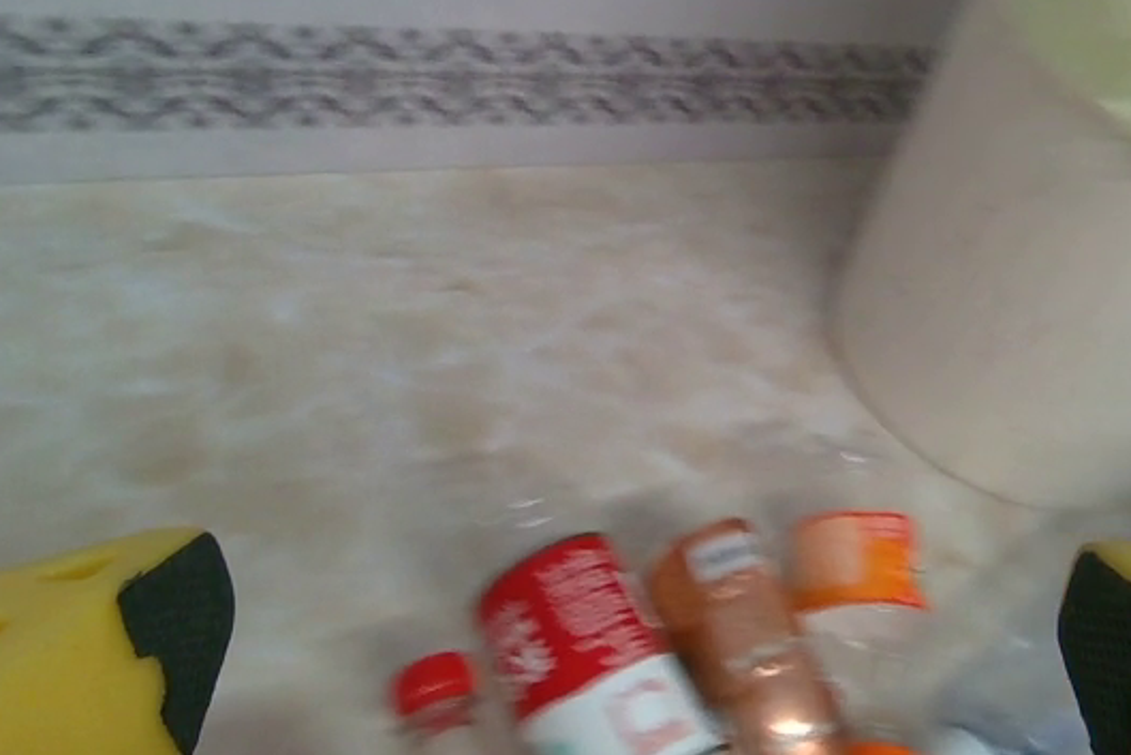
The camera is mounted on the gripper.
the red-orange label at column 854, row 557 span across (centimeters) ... 5.1
